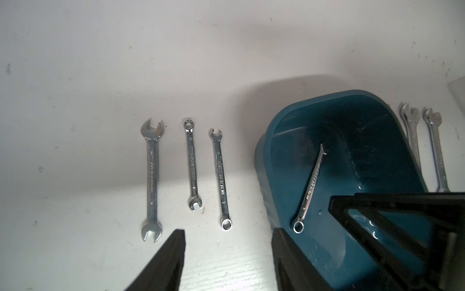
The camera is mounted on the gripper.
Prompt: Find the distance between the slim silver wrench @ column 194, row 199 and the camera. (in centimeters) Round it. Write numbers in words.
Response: eighteen centimetres

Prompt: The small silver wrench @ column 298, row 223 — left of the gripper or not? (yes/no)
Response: no

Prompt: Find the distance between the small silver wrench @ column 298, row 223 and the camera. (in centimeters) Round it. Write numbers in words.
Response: twenty centimetres

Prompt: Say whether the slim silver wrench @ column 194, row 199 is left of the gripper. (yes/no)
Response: yes

